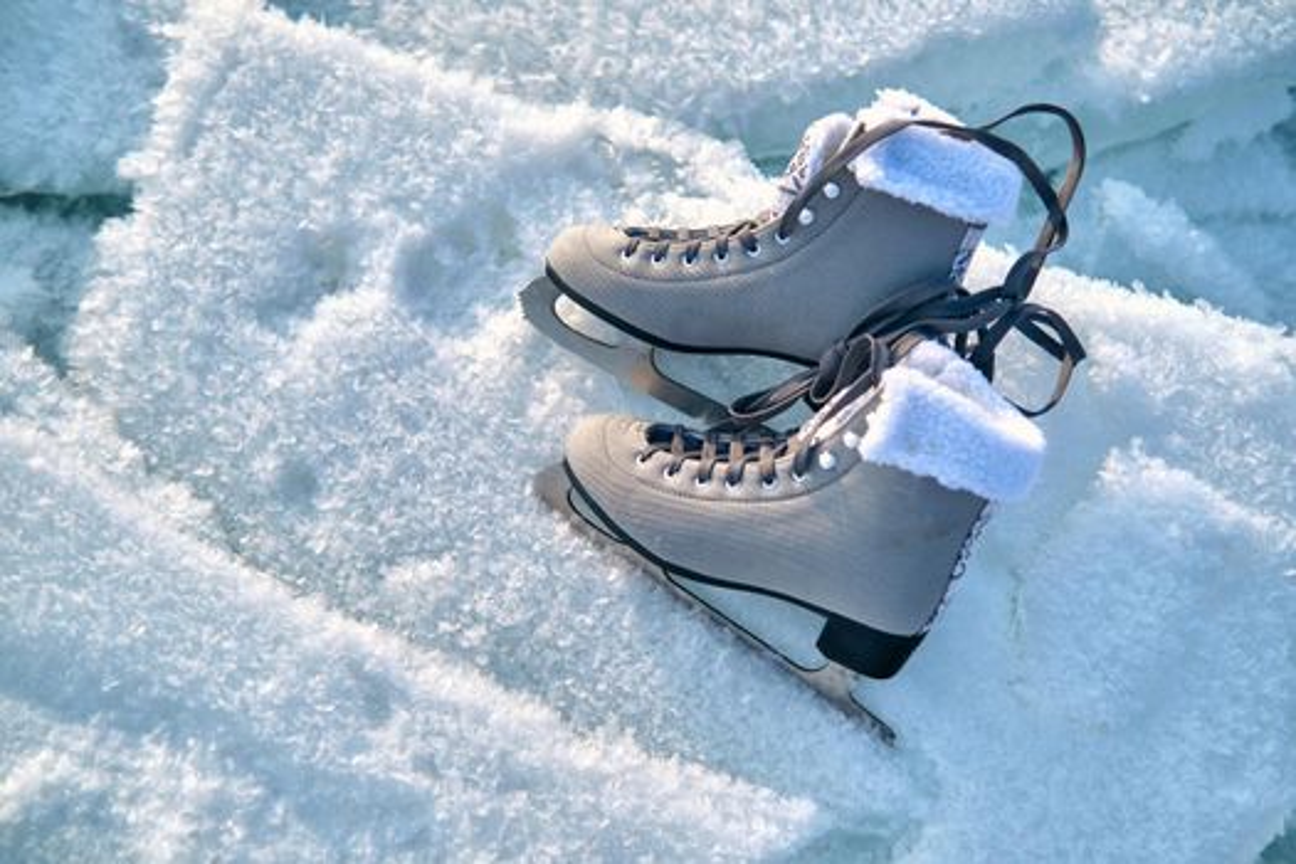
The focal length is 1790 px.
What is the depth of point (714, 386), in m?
1.205
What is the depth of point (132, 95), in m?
1.254
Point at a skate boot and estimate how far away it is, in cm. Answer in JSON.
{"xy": [793, 250], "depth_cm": 113.2}
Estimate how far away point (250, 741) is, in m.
1.088
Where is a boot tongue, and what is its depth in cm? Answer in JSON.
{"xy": [810, 156], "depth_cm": 112.2}
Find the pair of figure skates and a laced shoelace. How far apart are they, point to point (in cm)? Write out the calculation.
Pair of figure skates: at (862, 378), depth ~ 107.5 cm
Laced shoelace: at (902, 327), depth ~ 109.9 cm
Difference across the image ~ 4.2 cm
Depth difference = 109.9 - 107.5 = 2.4 cm
Distance = sqrt(difference across the image**2 + depth difference**2) = sqrt(4.2**2 + 2.4**2) = 4.8 cm
